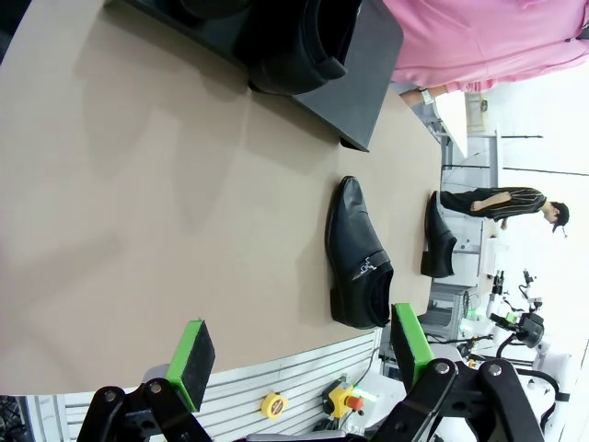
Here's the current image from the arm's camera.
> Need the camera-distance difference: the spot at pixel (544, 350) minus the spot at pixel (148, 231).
~448 mm
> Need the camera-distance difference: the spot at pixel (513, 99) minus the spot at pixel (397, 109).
~2427 mm
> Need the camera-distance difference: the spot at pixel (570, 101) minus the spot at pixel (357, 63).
~2282 mm
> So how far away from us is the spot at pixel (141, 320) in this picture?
~319 mm
